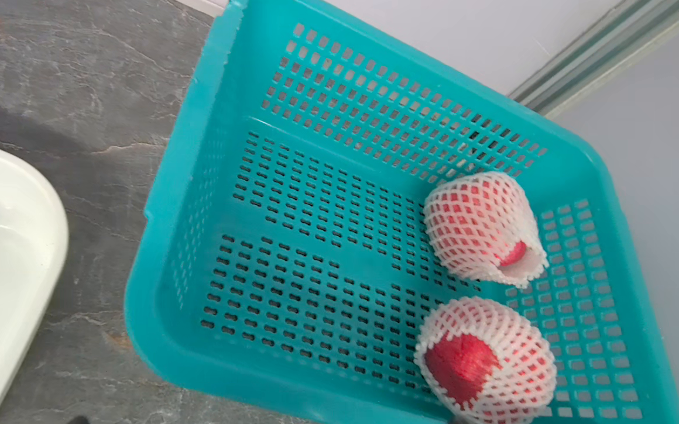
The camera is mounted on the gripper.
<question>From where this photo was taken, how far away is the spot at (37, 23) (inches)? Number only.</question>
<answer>11.1</answer>
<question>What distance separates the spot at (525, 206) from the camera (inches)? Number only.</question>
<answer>13.8</answer>
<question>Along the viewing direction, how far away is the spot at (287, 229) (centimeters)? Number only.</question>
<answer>32.3</answer>
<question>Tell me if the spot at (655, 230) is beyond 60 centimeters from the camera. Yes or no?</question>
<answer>no</answer>
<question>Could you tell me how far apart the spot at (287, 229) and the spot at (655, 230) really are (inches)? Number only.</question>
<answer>12.7</answer>
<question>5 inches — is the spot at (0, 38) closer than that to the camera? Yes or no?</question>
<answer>no</answer>
